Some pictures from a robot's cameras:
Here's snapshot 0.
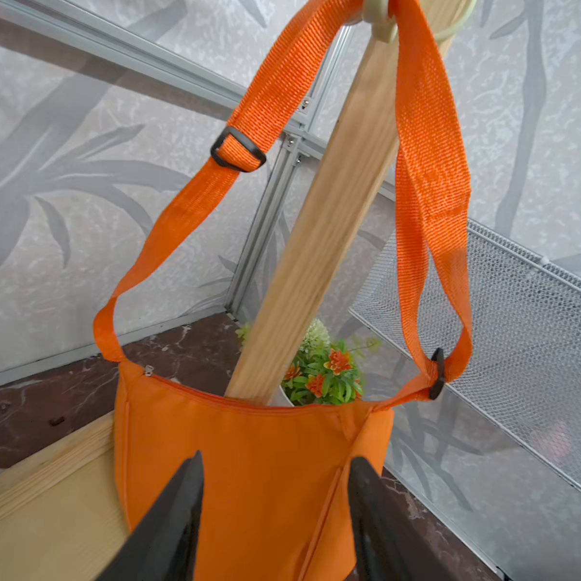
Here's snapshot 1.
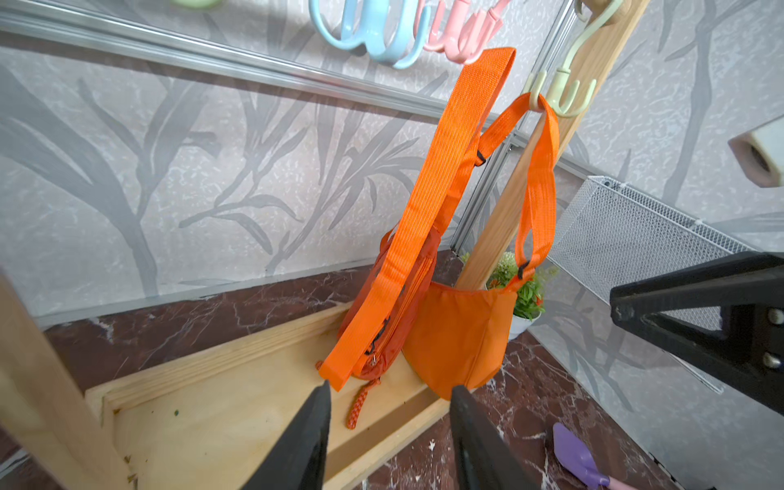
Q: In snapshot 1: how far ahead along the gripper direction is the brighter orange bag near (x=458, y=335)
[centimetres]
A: 26.9 cm more.
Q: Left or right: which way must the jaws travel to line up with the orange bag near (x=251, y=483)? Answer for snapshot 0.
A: Hmm, left.
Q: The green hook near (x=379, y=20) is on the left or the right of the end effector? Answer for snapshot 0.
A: Right, I think.
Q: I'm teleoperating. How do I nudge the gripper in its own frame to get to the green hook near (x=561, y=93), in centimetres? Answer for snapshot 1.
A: I'd say 19.9 cm right, 8.9 cm up and 29.6 cm forward.
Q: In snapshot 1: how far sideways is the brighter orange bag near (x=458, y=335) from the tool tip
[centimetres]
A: 11.0 cm right, approximately.
